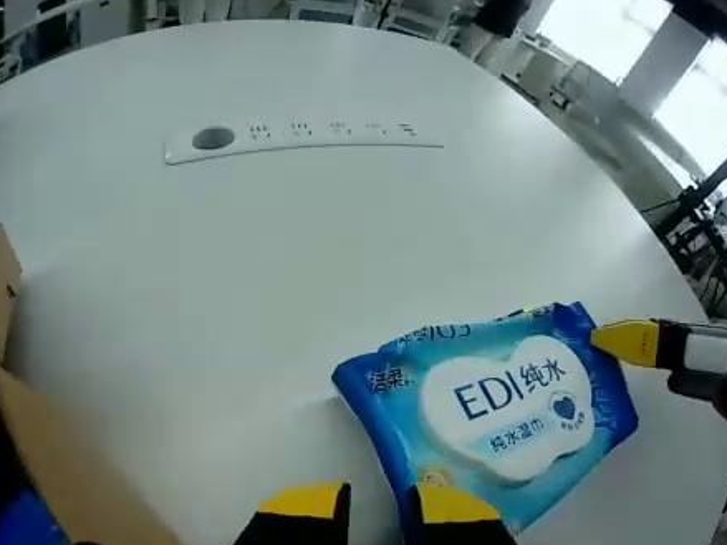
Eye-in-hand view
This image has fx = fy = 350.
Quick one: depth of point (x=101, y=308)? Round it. 17 centimeters
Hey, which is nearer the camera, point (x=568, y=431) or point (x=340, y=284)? point (x=568, y=431)
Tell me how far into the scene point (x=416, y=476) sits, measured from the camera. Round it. 12 centimeters
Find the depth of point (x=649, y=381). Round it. 25 centimeters
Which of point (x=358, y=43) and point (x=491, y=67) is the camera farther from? point (x=491, y=67)
